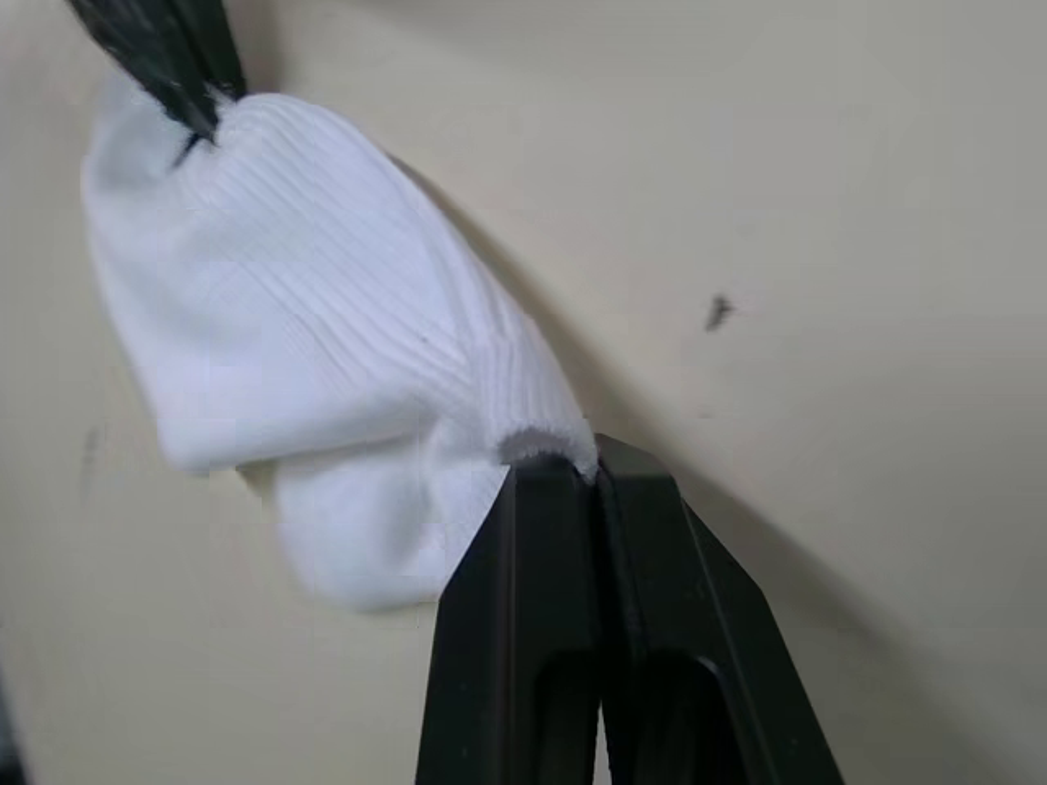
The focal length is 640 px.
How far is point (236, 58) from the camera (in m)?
0.172
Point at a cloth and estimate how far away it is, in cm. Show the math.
Pixel: (306, 318)
Endpoints: (159, 438), (436, 208)
Size in the image = sqrt((436 - 159)**2 + (438 - 208)**2) = 360 px
Physical size ~ 7.8 cm
Depth = focal length * physical size / size in the image = 640 * 7.8 / 360 = 13.9 cm
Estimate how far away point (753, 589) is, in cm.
6.5
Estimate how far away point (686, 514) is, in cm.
7.4
